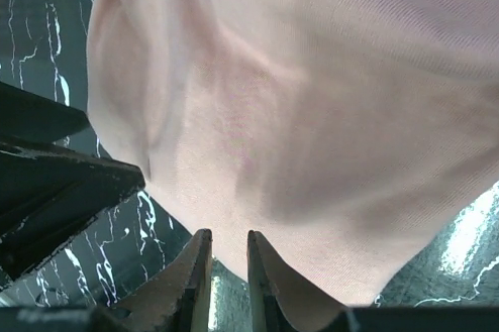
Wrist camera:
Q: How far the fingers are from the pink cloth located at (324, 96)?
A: 6.9 centimeters
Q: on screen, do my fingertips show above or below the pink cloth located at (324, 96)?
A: below
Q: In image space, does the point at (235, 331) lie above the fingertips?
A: no
